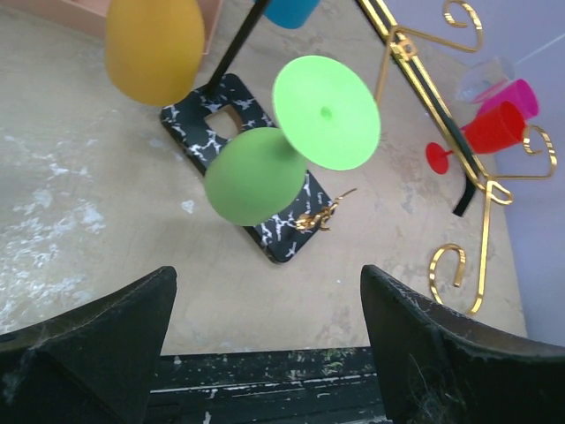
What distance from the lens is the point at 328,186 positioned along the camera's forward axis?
570 mm

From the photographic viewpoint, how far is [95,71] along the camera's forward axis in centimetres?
42.4

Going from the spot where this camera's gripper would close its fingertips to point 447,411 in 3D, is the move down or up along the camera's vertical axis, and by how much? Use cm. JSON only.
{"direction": "down", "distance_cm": 1.7}

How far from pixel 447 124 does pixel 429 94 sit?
2.8 cm

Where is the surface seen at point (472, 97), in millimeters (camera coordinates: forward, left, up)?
(684, -374, 236)

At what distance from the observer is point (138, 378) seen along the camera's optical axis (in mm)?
109

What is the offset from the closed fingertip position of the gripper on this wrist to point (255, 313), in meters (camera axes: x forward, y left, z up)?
(0.304, 0.033, -0.104)

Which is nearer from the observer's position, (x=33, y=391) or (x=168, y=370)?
(x=33, y=391)

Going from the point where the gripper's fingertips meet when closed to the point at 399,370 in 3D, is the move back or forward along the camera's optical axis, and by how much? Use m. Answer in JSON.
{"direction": "back", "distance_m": 0.048}

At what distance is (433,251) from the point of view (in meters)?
0.673

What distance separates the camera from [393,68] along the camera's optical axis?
2.457 feet

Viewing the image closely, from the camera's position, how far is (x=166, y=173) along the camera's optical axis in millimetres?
438

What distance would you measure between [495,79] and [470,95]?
5.7 centimetres

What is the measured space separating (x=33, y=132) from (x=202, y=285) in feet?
0.836

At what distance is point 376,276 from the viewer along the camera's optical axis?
12.9 cm

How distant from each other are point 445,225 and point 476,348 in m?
0.703

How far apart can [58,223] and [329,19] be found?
1.988 ft

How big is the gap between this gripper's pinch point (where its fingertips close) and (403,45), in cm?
22.2

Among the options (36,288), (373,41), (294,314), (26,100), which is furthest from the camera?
(373,41)

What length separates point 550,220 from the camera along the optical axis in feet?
2.571

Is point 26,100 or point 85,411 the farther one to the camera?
point 26,100

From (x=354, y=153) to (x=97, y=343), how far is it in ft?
0.547

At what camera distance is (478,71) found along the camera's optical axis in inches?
25.70

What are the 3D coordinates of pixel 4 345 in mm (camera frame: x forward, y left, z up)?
(67, 56, -26)

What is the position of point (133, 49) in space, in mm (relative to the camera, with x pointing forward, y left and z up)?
(259, 117, 126)

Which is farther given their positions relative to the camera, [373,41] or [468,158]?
[373,41]

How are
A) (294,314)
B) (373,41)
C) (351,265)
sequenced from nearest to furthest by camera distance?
(294,314) → (351,265) → (373,41)
